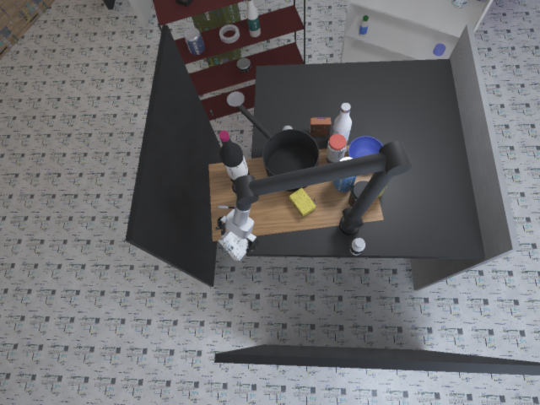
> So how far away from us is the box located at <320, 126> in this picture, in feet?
The camera is 4.4 ft from the box located at <320, 126>.
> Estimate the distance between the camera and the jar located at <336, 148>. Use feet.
About 4.1 ft from the camera.
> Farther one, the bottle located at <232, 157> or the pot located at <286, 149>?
Probably the pot.
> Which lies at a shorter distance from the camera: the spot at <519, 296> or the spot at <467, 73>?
The spot at <467, 73> is closer.
